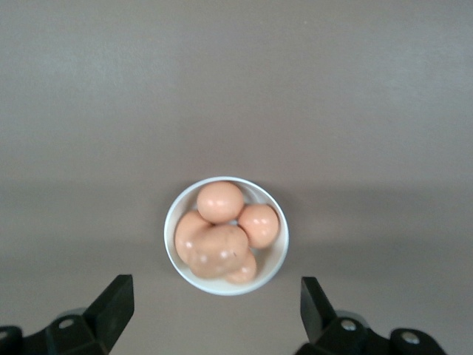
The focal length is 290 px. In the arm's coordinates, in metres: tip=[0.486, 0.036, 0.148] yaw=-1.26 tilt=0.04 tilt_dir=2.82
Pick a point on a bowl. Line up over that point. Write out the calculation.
Bowl: at (280, 254)
Where the gripper would land: (227, 233)
Offset right in the picture ≈ 0.050 m
Offset up in the picture ≈ -0.033 m
Picture right, in the arm's axes = (cos(yaw), sin(yaw)) = (cos(-1.26), sin(-1.26)) = (0.306, -0.952)
Picture up, in the arm's axes = (-sin(yaw), cos(yaw)) = (0.952, 0.306)
Move = offset right * picture right + offset up * picture up = 0.050 * (0.306, -0.952) + (-0.033) * (0.952, 0.306) = (-0.016, -0.058) m
Goal = tip + move = (0.486, 0.036) + (-0.016, -0.058) = (0.470, -0.022) m
Distance to move = sqrt((-0.016)^2 + (-0.058)^2) = 0.060 m
Lined up to begin with (within 0.02 m)? 0.060 >= 0.02, so no
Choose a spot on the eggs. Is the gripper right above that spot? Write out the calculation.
Eggs: at (221, 237)
Where the gripper would land: (227, 233)
Offset right in the picture ≈ -0.005 m
Offset up in the picture ≈ -0.003 m
Picture right, in the arm's axes = (cos(yaw), sin(yaw)) = (cos(-1.26), sin(-1.26)) = (0.306, -0.952)
Picture up, in the arm's axes = (-sin(yaw), cos(yaw)) = (0.952, 0.306)
Move = offset right * picture right + offset up * picture up = -0.005 * (0.306, -0.952) + (-0.003) * (0.952, 0.306) = (-0.004, 0.004) m
Goal = tip + move = (0.486, 0.036) + (-0.004, 0.004) = (0.482, 0.040) m
Distance to move = sqrt((-0.004)^2 + 0.004^2) = 0.006 m
Lined up (within 0.02 m)? 0.006 < 0.02, so yes
